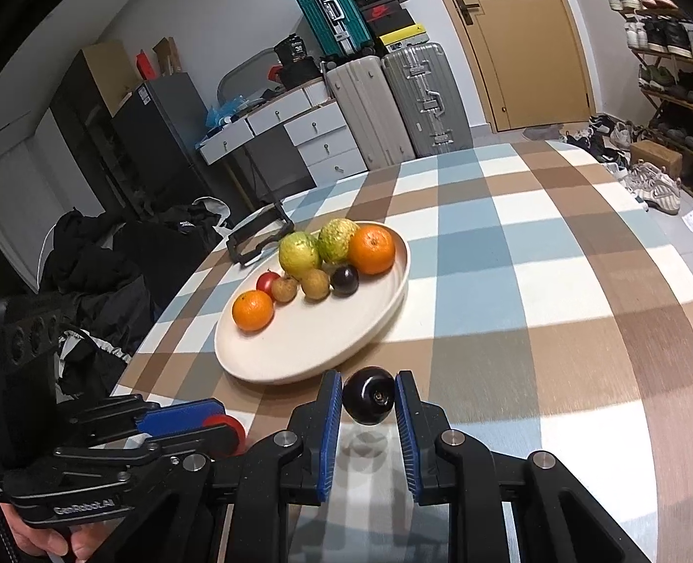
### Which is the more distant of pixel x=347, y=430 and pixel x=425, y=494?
pixel x=347, y=430

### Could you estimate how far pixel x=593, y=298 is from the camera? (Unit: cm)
approximately 15.8 centimeters

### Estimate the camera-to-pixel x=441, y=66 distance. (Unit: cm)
approximately 123.7 centimeters

